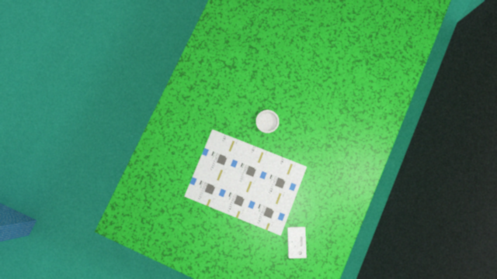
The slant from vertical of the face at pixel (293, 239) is 89 degrees.
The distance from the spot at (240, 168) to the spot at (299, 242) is 26.5 cm.
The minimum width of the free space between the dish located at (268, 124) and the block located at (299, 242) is 27.4 cm.
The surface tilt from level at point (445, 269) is 90 degrees.
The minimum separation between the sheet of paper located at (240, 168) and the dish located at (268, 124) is 4.8 cm.
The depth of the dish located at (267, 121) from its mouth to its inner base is 1.9 cm.
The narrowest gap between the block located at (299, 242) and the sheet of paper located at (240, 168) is 0.9 cm.
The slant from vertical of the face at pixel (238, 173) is 90 degrees.
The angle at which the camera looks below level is 82 degrees.
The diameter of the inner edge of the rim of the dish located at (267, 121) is 5.9 cm.
